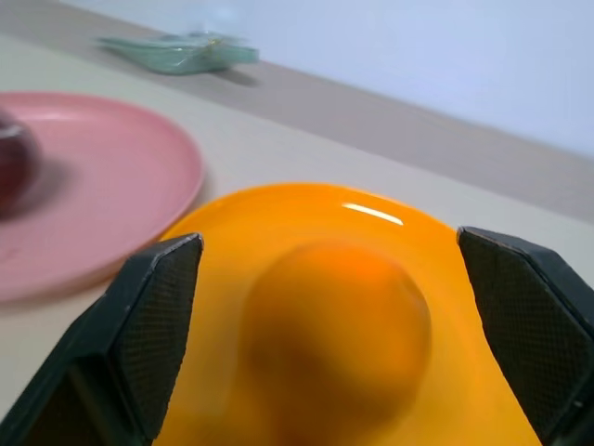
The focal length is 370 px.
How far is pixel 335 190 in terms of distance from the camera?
25.0 centimetres

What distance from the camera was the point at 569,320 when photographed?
6.2cm

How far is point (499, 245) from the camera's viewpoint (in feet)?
0.269

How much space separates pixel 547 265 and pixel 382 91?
0.484 metres

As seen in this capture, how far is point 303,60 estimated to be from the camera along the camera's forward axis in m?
0.514

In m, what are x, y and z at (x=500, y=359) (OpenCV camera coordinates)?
(0.046, 0.030, 0.081)

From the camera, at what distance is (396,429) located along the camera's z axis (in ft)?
0.458

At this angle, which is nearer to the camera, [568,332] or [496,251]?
[568,332]

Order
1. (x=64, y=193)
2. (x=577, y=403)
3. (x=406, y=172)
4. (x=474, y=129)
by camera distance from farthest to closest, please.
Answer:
(x=474, y=129), (x=406, y=172), (x=64, y=193), (x=577, y=403)

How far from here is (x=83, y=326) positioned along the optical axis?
0.061 meters

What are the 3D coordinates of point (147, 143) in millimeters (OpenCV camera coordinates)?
(-106, -58, 268)

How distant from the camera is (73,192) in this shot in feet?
0.729

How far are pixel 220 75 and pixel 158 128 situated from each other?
0.718 ft

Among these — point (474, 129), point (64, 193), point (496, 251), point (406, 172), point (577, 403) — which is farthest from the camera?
point (474, 129)

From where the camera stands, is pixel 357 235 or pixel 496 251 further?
pixel 357 235

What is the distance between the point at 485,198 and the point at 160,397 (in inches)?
13.24

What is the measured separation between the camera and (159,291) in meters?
0.072

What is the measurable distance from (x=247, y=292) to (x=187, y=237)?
91 millimetres

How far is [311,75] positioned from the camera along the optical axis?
20.68 inches

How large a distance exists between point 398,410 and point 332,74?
18.37 inches

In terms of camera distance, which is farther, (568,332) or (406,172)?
(406,172)

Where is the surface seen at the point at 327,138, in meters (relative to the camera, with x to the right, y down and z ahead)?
(0.035, -0.084, 0.368)

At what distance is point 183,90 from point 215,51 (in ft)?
0.258
